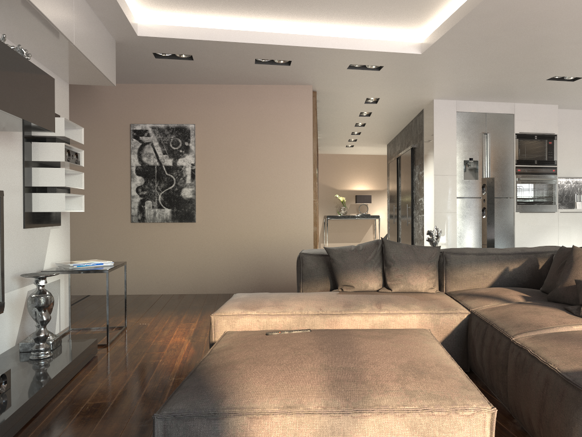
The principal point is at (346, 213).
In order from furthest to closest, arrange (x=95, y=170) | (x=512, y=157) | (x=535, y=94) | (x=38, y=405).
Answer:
(x=512, y=157) → (x=535, y=94) → (x=95, y=170) → (x=38, y=405)

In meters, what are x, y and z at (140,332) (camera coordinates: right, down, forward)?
(-1.69, 0.97, 4.10)

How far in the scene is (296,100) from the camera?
602 cm

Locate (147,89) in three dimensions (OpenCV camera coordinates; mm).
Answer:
(-2356, -1470, 5938)

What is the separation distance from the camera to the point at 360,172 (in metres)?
13.5

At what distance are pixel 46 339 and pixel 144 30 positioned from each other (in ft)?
8.79

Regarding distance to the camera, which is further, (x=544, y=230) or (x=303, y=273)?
(x=544, y=230)

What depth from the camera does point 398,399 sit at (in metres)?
1.58

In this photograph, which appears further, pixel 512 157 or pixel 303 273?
pixel 512 157

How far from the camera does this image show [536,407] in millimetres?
1970

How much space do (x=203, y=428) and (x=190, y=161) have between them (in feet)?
15.8

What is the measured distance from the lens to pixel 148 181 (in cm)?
591

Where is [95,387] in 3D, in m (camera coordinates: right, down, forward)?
(-1.41, 0.98, 2.81)

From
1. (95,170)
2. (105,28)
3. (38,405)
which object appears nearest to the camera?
(38,405)

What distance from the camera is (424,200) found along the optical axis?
7.43 m

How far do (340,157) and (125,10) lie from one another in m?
9.61

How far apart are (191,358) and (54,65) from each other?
8.01 ft

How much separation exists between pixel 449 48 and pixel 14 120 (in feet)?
11.7

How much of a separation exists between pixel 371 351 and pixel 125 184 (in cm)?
490

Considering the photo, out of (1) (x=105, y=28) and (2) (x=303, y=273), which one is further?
(1) (x=105, y=28)

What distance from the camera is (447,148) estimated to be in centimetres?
686

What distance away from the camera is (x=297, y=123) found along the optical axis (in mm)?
6021

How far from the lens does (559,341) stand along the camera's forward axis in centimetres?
216
